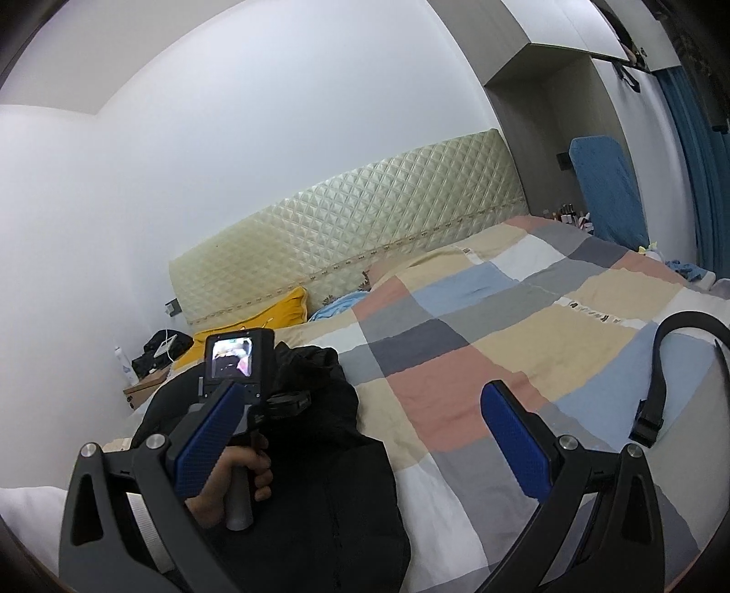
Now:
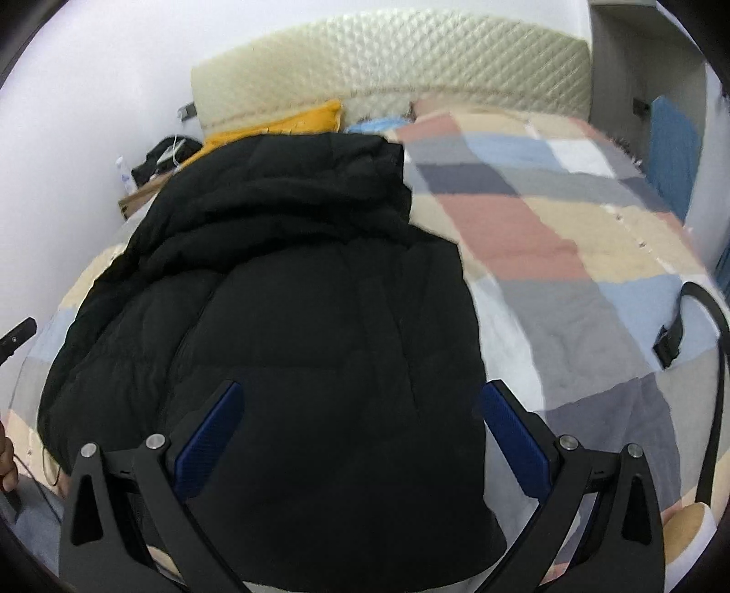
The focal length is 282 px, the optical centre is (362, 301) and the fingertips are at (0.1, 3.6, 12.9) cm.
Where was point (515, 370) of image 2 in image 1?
[453, 539]
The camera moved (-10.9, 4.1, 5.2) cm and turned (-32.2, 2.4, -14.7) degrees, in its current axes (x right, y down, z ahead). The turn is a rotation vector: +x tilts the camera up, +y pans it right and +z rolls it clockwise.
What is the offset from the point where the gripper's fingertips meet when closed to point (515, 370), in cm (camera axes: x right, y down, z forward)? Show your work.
Same point in image 1: (453, 539)
Lens distortion: too large to triangulate
Depth ≈ 22.8 cm
Right of the camera ≈ 14.3 cm
Down from the camera ≈ 6.4 cm
From the fingertips = (right, down, depth) − fingertips = (14.3, 6.4, 22.8) − (0.1, 3.6, 12.9) = (14.2, 2.8, 9.9) cm
Is that point where the fingertips would close? no
